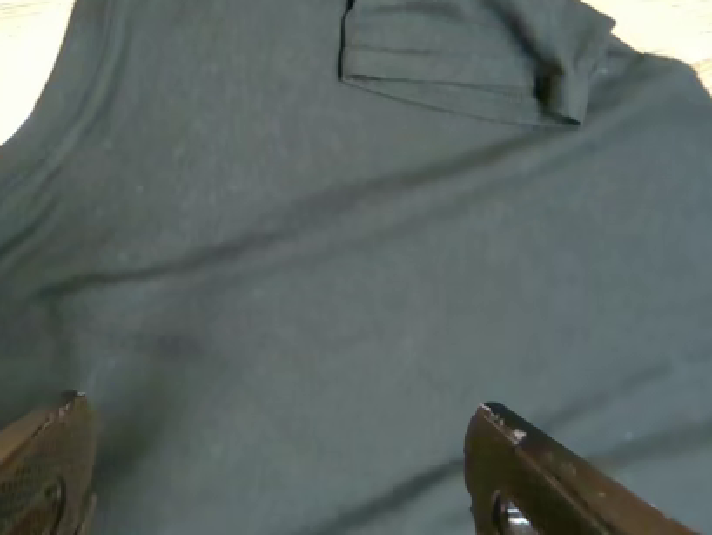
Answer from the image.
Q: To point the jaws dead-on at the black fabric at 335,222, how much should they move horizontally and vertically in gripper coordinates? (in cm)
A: right: 2.8 centimetres; down: 6.4 centimetres
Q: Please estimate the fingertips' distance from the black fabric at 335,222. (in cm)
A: 21.9 centimetres
